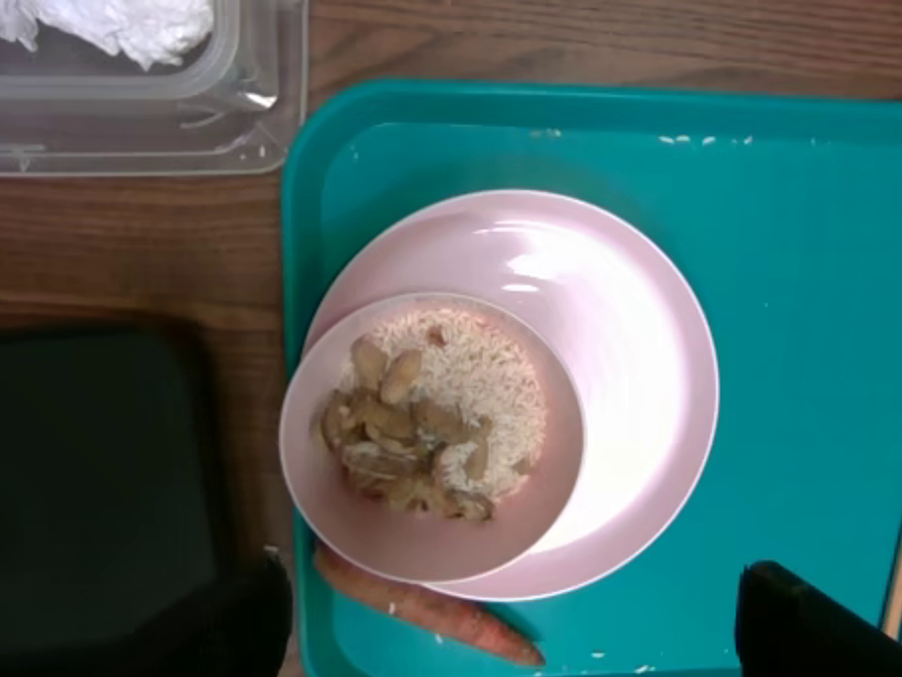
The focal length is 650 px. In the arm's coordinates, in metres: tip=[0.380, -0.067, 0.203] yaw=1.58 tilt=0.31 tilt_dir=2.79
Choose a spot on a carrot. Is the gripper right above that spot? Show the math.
Carrot: pixel (438, 612)
Going straight down, the gripper lands at: (466, 366)
Error right in the image: about -0.013 m
Error up in the image: about -0.116 m
Image right, in the arm's axes = (cos(yaw), sin(yaw)) = (cos(1.58), sin(1.58)) = (-0.009, 1.000)
Image up, in the arm's axes = (-sin(yaw), cos(yaw)) = (-1.000, -0.009)
Move = error right * image right + error up * image up = -0.013 * (-0.009, 1.000) + (-0.116) * (-1.000, -0.009) = (0.116, -0.012) m
New position = tip + move = (0.380, -0.067) + (0.116, -0.012) = (0.496, -0.079) m
Distance to move = sqrt(0.116^2 + (-0.012)^2) = 0.117 m
Lined up (within 0.02 m)? 0.117 >= 0.02, so no
